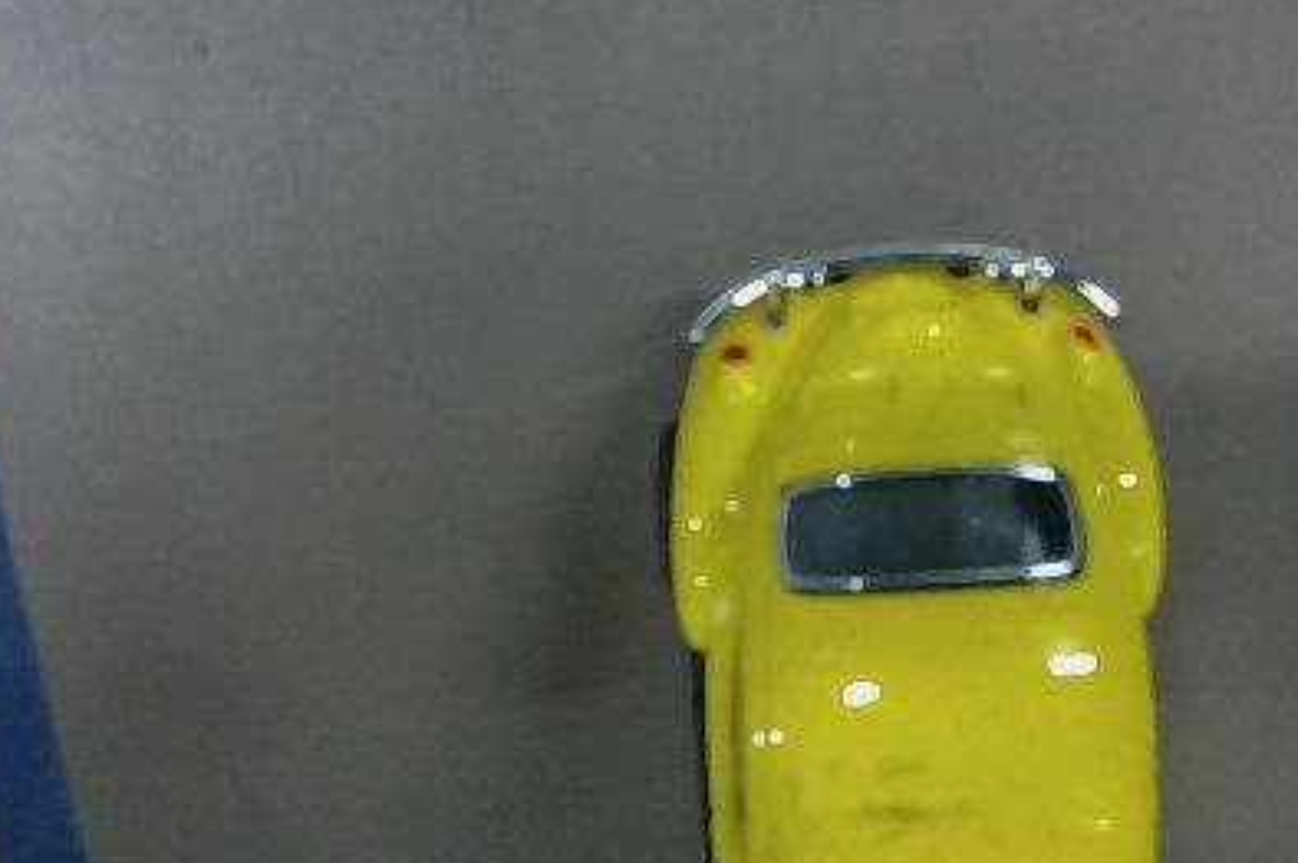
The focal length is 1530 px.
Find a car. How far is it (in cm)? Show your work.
Pixel: (910, 492)
Edge pixels: (702, 754), (1153, 744)
Size in the image = sqrt((1153 - 702)**2 + (754 - 744)**2) = 451 px
Real size ~ 4.1 cm
Distance from the camera = focal length * real size / size in the image = 1530 * 4.1 / 451 = 13.9 cm
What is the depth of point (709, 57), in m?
0.156
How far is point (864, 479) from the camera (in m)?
0.135
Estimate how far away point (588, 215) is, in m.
0.159
